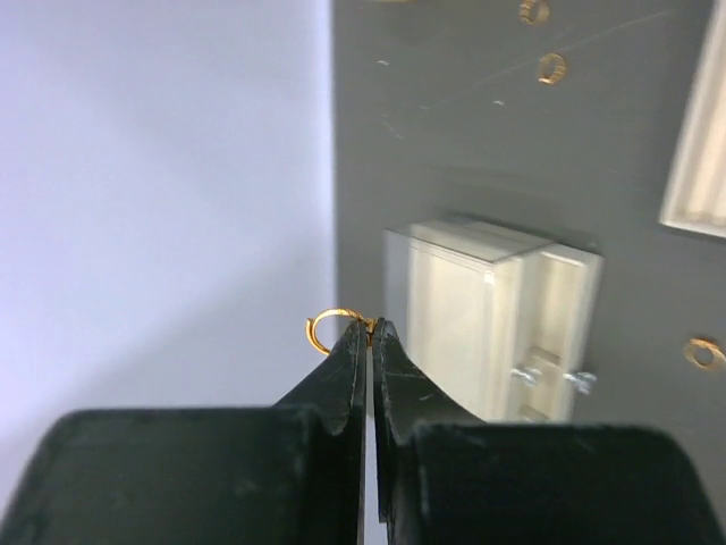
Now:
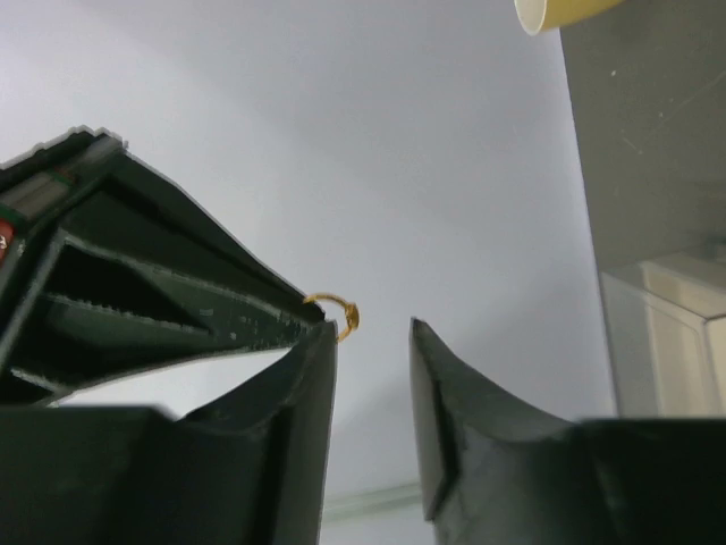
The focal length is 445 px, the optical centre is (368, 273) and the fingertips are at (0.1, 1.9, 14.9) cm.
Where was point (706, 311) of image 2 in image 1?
[489, 258]
